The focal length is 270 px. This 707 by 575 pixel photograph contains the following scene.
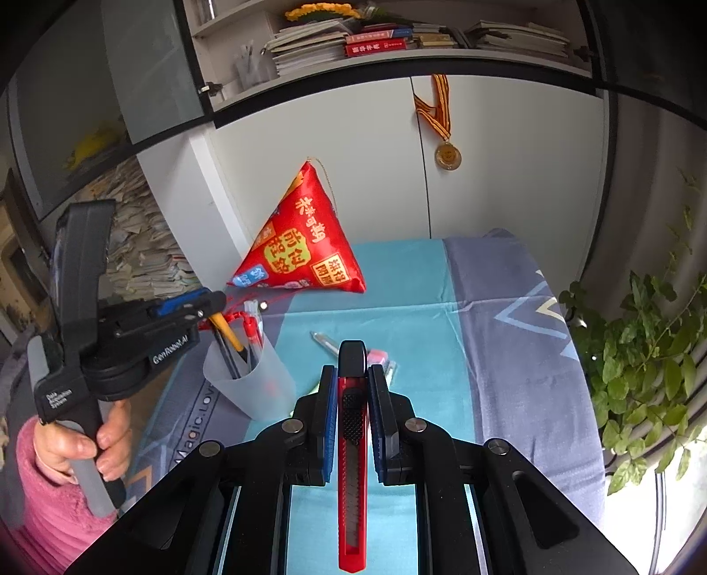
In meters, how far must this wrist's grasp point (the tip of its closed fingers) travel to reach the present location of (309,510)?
0.183

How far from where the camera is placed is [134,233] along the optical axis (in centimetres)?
87.9

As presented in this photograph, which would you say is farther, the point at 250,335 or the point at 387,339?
the point at 387,339

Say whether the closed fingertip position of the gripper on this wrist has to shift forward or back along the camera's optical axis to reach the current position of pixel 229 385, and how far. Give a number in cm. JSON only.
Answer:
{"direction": "forward", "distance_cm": 9.9}

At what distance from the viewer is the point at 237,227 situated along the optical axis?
73.8 centimetres

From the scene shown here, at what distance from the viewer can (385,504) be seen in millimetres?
197

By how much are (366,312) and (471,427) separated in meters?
0.208

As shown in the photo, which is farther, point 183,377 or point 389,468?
point 183,377

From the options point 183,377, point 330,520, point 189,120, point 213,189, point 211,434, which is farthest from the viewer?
point 213,189

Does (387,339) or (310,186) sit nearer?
(387,339)

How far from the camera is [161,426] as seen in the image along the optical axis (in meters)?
0.291

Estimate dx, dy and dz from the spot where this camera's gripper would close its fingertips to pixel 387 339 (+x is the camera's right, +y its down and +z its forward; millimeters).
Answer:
(45, 10, 211)

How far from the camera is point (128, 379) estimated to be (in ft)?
0.324

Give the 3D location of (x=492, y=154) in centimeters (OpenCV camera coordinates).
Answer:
(33.2, -34.9, 50.9)

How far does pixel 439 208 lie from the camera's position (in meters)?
0.637

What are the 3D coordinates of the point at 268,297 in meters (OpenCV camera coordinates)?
(-0.143, -0.008, 0.456)

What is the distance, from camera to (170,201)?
2.121 feet

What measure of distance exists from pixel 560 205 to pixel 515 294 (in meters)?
0.465

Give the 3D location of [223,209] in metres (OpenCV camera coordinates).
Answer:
(-0.358, -0.260, 0.676)

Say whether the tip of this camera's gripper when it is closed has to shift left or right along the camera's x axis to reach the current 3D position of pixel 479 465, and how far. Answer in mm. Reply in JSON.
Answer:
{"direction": "right", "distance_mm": 37}

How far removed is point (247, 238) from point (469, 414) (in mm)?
766

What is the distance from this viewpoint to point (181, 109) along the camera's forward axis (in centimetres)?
44.1

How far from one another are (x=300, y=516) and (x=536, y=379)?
28.8 centimetres

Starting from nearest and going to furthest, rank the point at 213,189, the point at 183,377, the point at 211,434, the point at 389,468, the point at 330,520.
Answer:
the point at 389,468 → the point at 330,520 → the point at 211,434 → the point at 183,377 → the point at 213,189

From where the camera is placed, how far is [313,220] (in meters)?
0.366

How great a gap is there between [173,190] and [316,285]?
23.03 inches

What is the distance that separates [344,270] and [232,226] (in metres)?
0.499
